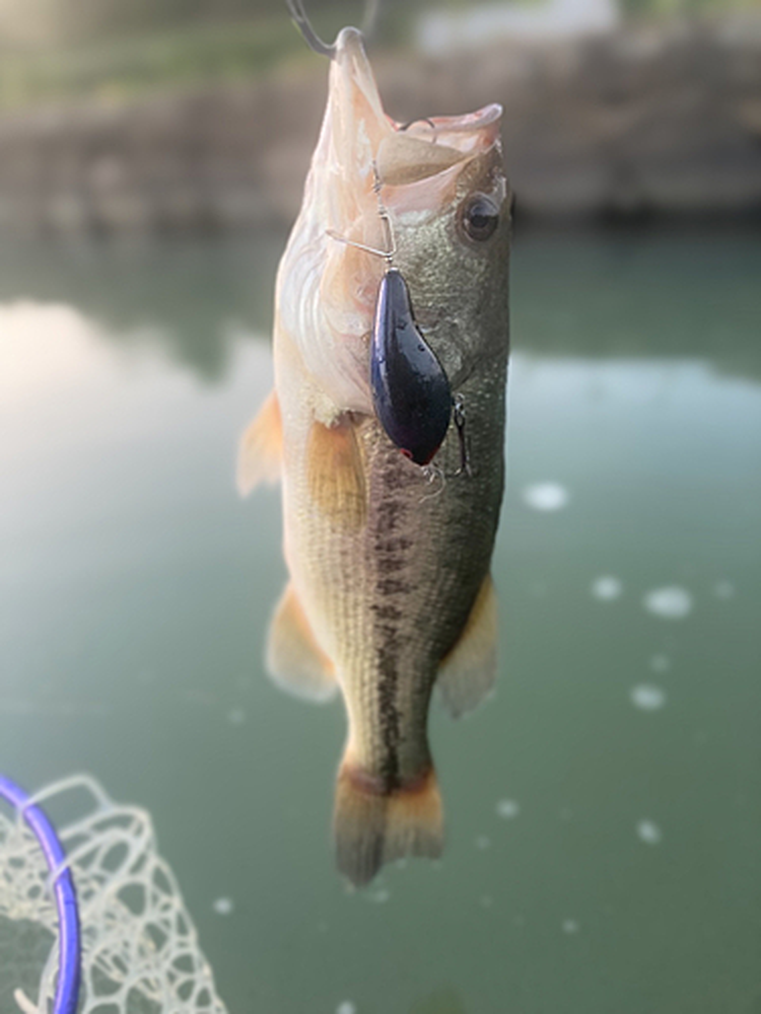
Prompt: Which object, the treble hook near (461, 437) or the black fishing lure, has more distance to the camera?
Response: the treble hook

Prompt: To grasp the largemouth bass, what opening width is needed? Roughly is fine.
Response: roughly 10 centimeters

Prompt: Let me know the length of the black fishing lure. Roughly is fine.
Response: roughly 6 centimeters

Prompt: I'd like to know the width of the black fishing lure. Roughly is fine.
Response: roughly 2 centimeters

